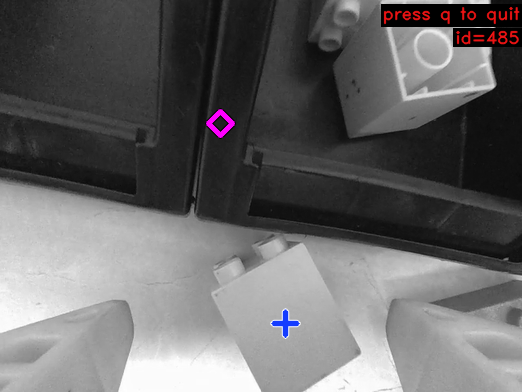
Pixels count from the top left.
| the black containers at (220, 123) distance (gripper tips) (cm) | 5.6 |
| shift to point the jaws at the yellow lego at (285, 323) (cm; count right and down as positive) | 0.8, 0.2 |
